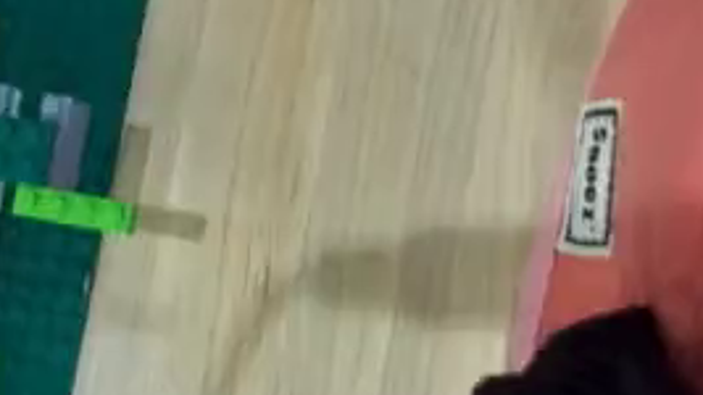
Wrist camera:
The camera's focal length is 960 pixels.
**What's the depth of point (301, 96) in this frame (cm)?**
29.5 centimeters

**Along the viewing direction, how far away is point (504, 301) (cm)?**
26.9 centimeters

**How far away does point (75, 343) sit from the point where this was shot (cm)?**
30.1 centimeters

